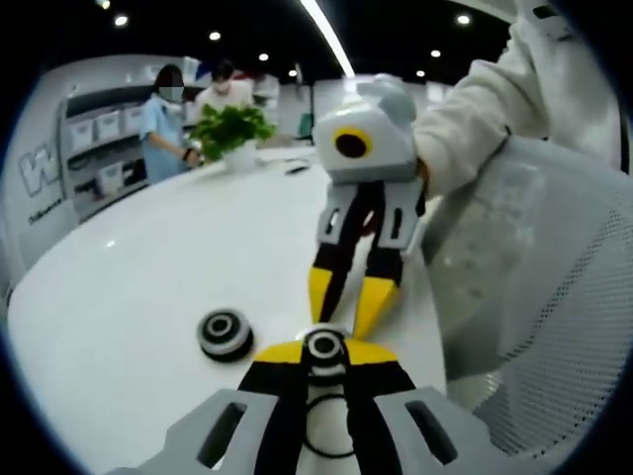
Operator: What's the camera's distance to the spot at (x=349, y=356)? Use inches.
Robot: 3.4 inches from the camera.
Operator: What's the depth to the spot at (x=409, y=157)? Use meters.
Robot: 0.134 meters, roughly.
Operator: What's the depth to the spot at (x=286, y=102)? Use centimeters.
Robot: It's about 408.8 centimeters away.
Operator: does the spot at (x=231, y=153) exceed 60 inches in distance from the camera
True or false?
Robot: false
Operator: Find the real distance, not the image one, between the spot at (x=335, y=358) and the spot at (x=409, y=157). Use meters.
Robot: Around 0.145 meters, point to point.
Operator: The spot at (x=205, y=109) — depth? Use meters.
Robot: About 0.623 meters from the camera.
